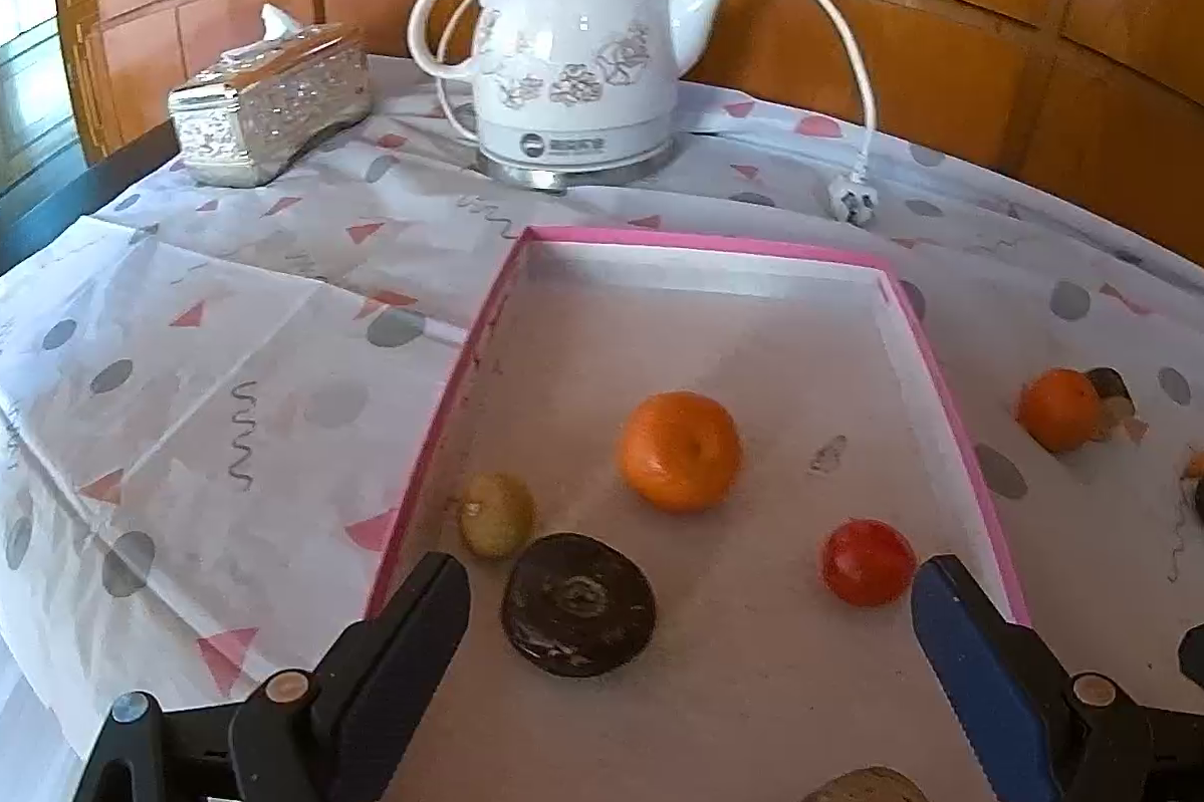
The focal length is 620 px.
**Is the orange @ (680,449)'s width under 1.6 cm? Write 1 for yes and 0 for no.**
0

**How far is the white ceramic electric kettle @ (579,45) from where the picture was taken in centimetres? Just the number.**
33.4

**Estimate how far the silver tissue box @ (272,95) lies from the orange @ (680,449) in the physical scene. Use centimetres. Just the number.**
45.1

**If I'm looking through this camera, how far away is the silver tissue box @ (272,95) in centimetres? Just the number.**
37.1

**Give me the range from the camera to the orange @ (680,449). Use centimetres. Just the number.**
19.2

